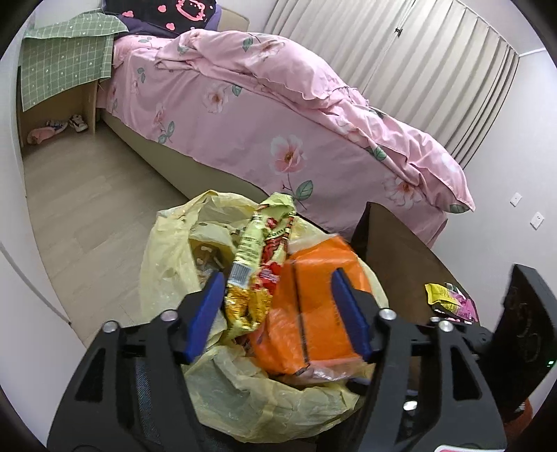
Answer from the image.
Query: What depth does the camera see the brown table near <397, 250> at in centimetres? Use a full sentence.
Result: By my estimate, the brown table near <397, 250> is 32.4 centimeters from the camera.
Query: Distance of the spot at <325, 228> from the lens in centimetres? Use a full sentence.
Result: In this image, the depth of the spot at <325, 228> is roughly 60.8 centimeters.
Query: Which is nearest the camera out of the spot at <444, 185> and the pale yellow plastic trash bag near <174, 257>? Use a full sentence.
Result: The spot at <444, 185> and the pale yellow plastic trash bag near <174, 257> differ in depth, and the closer of them is the pale yellow plastic trash bag near <174, 257>.
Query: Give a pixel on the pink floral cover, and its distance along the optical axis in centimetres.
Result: <279, 114>, 51.9 centimeters
